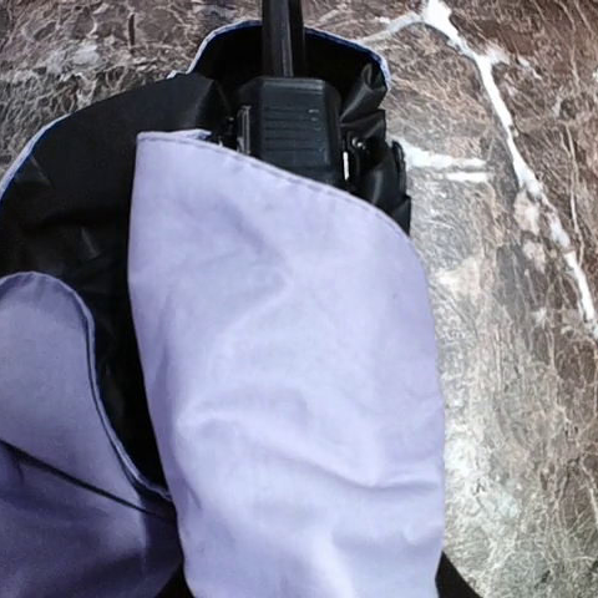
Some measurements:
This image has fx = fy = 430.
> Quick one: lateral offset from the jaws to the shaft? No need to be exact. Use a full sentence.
Seen from the wrist camera, the shaft is offset from the fingertips by 8 mm left.
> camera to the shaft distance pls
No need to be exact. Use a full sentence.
The shaft lies at roughly 76 mm from the camera.
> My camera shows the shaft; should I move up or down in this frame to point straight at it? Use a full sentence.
In the gripper's camera frame, the direction toward the shaft is up.
